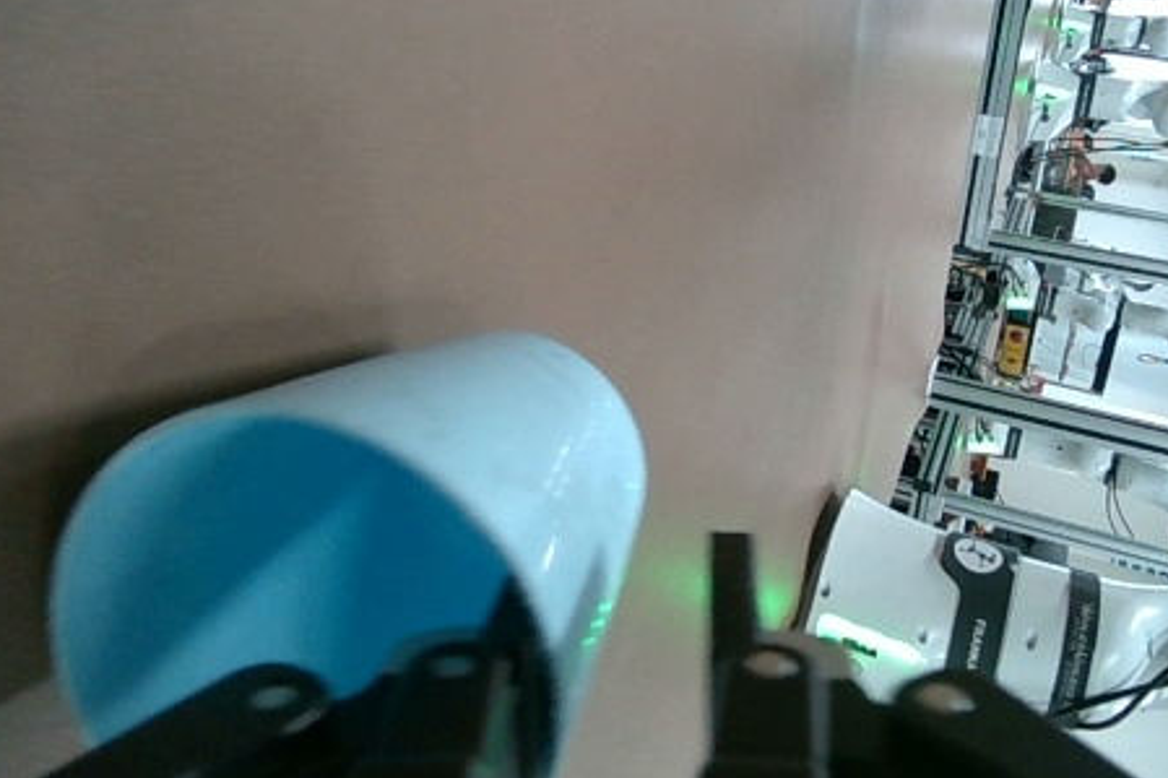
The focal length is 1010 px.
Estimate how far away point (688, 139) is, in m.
0.345
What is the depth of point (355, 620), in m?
0.181
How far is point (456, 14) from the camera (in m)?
0.206
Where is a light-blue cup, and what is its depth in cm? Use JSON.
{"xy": [339, 516], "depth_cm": 18.3}
